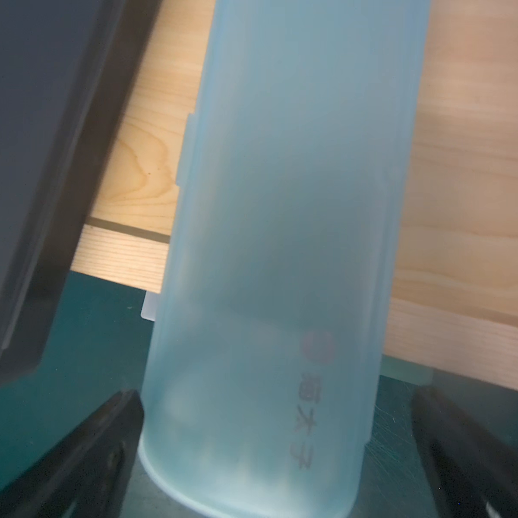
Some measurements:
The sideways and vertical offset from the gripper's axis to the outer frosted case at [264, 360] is 3 mm to the left and 16 mm up.
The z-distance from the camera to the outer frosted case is 93 mm.
